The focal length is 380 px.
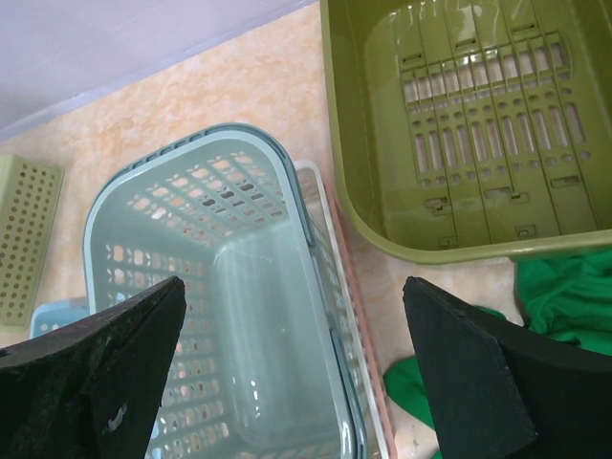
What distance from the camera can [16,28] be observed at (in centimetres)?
55.1

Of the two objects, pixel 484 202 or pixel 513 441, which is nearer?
pixel 513 441

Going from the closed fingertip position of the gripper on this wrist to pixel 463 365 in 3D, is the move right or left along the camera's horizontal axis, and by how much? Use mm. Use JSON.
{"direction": "right", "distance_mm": 45}

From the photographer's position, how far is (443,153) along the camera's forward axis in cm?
43.2

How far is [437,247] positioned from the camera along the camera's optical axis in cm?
40.5

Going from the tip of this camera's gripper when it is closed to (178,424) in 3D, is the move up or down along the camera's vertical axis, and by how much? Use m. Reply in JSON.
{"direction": "down", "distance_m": 0.154}

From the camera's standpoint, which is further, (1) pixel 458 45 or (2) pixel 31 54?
(2) pixel 31 54

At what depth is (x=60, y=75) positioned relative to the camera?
2.108 feet

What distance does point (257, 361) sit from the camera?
41.8 centimetres

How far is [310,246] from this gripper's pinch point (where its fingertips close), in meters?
0.109

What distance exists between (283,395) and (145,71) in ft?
1.905

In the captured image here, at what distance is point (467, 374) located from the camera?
0.095 meters

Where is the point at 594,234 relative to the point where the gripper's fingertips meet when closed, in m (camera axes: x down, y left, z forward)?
(-0.019, -0.185, 0.084)

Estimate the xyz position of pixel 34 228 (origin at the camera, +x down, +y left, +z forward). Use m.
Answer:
(-0.008, 0.455, 0.621)

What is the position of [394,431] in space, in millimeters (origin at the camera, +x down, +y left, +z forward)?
(212, -94, 396)

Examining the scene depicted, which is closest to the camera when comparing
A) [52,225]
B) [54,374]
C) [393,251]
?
[54,374]

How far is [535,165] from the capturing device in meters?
0.393

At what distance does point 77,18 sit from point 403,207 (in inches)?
21.55

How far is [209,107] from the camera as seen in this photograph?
588mm

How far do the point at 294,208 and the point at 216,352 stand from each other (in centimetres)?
24.0

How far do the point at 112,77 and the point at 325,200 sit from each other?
536 millimetres

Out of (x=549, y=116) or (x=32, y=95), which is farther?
(x=32, y=95)

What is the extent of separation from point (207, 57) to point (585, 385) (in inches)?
26.50

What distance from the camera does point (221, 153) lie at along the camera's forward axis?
30.8 centimetres

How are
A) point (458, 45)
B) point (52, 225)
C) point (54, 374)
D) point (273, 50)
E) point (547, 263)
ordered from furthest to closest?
point (52, 225), point (273, 50), point (458, 45), point (547, 263), point (54, 374)

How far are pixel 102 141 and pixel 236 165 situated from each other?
0.449m

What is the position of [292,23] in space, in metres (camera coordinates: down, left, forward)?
(-0.323, 0.021, 0.574)
